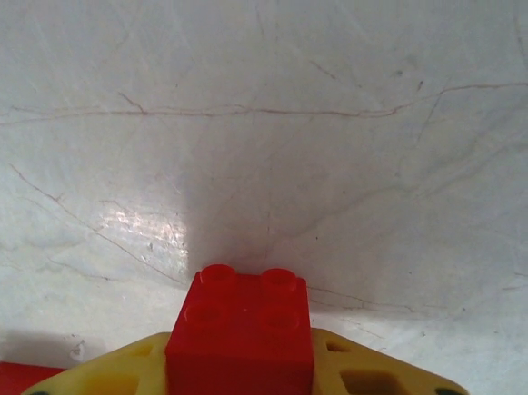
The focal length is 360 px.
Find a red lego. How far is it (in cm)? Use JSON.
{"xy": [240, 357], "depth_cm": 7.1}
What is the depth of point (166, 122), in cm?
9.0
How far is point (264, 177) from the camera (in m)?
0.092
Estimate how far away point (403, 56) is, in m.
0.076
